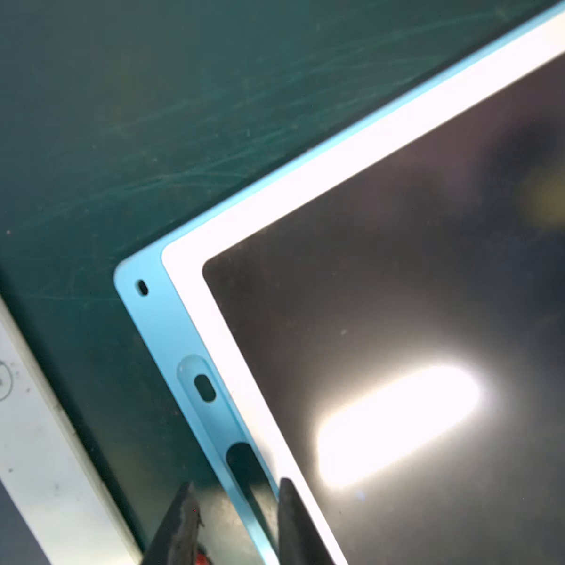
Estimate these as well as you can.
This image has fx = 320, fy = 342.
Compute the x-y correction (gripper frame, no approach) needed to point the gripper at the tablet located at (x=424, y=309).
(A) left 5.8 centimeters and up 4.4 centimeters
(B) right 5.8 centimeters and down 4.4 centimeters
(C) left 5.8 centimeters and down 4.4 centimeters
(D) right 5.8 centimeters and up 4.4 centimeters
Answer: D
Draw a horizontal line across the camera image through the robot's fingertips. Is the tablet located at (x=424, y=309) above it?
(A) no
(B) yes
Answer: B
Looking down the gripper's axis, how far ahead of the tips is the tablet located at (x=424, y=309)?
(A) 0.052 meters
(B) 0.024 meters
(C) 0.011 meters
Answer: B
